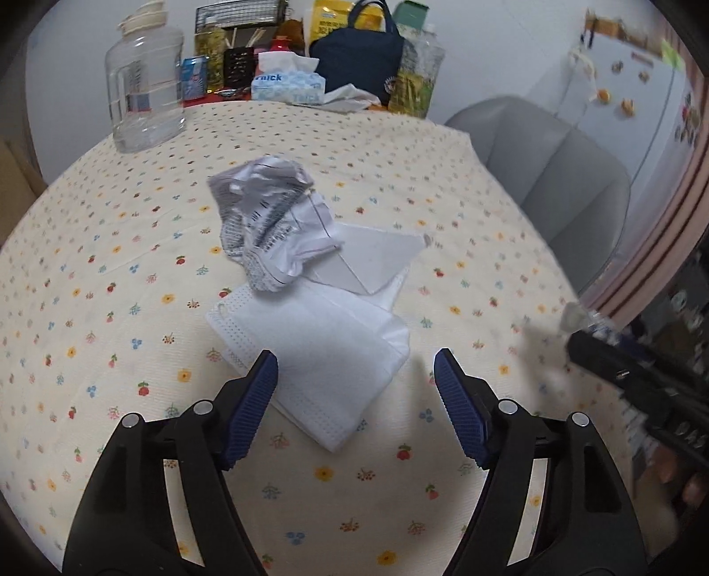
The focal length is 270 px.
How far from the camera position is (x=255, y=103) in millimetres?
379

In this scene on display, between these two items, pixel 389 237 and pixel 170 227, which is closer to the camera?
pixel 389 237

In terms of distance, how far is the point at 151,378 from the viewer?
10.2 cm

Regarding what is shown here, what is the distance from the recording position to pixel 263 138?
29.7 cm

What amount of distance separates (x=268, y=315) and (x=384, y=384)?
7.0cm

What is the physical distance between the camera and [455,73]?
71.4 centimetres

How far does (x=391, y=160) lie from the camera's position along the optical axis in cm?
30.2

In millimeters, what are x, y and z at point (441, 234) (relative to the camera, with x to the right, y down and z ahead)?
(73, -42, 218)

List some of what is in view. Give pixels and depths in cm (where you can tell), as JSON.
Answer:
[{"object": "clear water jug", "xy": [143, 88]}, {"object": "white face mask", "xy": [319, 354], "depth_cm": 12.9}, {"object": "clear plastic wrapper", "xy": [582, 319]}, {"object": "crumpled printed paper", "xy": [270, 222], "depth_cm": 12.0}, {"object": "flowered tablecloth", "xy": [111, 310]}]

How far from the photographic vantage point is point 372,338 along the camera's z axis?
13.7cm

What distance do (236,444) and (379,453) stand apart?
67 millimetres

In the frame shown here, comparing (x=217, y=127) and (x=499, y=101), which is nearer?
(x=217, y=127)

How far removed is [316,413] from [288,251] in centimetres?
7.5

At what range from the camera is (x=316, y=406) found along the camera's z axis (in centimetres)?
11.3

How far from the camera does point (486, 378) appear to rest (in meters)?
0.14

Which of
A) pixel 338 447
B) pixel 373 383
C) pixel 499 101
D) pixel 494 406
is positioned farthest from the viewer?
pixel 499 101

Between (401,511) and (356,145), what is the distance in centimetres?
35.7

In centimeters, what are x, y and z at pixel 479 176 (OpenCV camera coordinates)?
(17.9, -15.4, 34.0)
